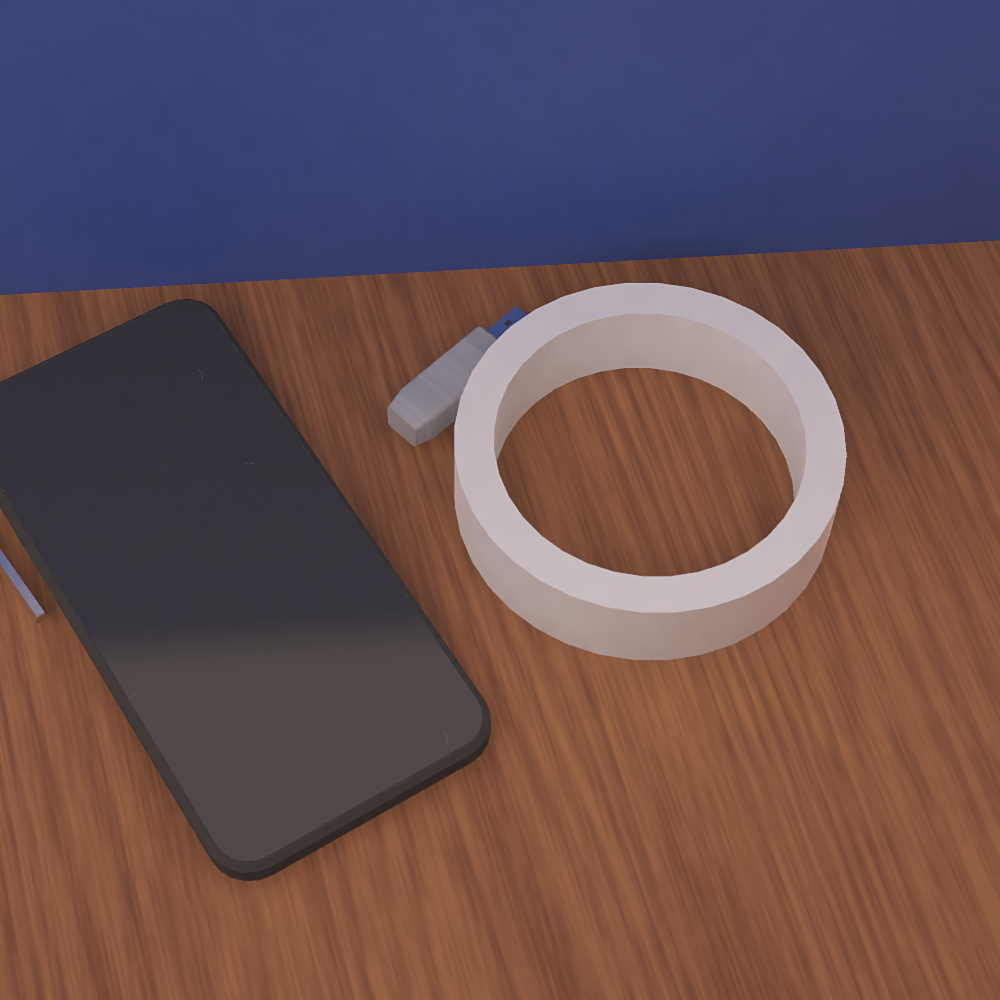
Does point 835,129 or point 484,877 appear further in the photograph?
point 835,129

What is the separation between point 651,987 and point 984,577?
136 mm

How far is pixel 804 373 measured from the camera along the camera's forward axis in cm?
56.4

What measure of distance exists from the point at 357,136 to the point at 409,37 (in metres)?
0.04

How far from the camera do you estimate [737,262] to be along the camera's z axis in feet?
2.01

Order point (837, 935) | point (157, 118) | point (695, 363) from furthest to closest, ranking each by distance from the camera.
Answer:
1. point (695, 363)
2. point (157, 118)
3. point (837, 935)

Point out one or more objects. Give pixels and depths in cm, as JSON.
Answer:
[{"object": "plug", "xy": [443, 385], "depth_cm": 57.7}]

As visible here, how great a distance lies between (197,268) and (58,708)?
0.13m

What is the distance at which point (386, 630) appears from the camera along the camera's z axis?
1.782 feet

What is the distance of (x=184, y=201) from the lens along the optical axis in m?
0.58

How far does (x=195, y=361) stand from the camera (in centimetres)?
58.3

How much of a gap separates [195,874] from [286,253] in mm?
170

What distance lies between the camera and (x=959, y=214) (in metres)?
0.61

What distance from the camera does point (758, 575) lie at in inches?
21.03

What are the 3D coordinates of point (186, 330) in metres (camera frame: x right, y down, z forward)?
(-0.081, -0.044, 0.588)

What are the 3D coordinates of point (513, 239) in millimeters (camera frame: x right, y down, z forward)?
(4, -69, 600)

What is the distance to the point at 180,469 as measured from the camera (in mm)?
566

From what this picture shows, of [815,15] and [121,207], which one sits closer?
[815,15]
